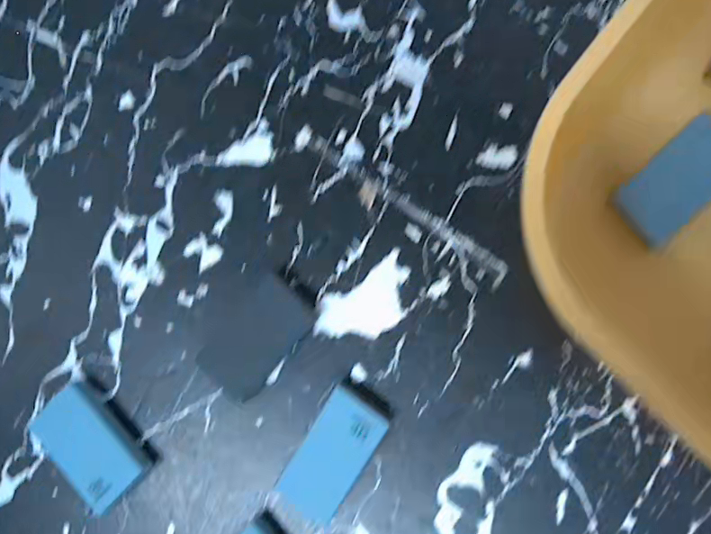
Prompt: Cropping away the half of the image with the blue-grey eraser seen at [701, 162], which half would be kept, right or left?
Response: Left

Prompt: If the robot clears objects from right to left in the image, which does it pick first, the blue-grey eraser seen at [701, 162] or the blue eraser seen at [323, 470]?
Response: The blue-grey eraser

